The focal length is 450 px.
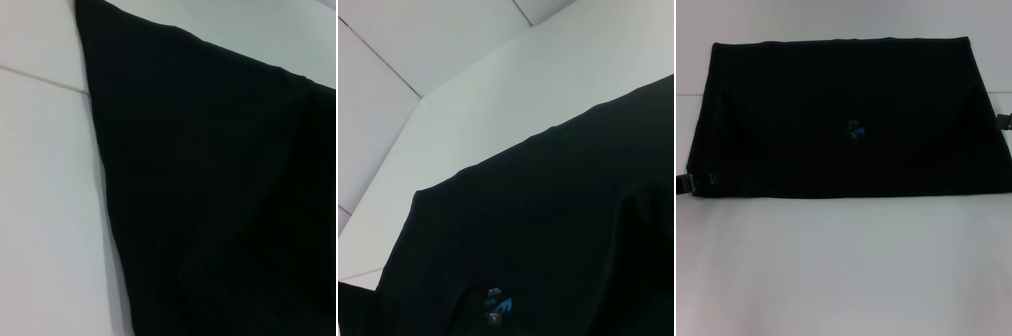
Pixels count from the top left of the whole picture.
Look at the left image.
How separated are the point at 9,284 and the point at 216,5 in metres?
0.503

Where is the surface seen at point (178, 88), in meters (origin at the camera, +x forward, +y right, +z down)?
(0.378, 0.008, -0.067)

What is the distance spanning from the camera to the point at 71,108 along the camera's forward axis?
30.4 cm

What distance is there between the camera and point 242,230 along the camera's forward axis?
0.287 m

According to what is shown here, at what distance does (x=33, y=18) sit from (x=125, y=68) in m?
0.082

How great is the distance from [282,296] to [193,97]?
18.3 cm

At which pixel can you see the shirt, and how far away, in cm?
[251, 197], 31.4 cm

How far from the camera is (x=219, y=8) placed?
0.603 metres

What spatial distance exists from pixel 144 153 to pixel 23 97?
84 mm

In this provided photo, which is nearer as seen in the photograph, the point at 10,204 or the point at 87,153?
the point at 10,204

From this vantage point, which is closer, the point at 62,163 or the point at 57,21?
the point at 62,163

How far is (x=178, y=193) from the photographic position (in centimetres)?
28.0

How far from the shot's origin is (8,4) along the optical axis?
358 mm

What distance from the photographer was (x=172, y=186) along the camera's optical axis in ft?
0.928

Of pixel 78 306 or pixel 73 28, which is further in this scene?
pixel 73 28

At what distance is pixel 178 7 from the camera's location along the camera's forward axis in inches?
20.88

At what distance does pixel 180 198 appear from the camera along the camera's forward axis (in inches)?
10.90

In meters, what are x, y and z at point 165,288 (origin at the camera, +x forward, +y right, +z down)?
(0.230, -0.001, 0.061)
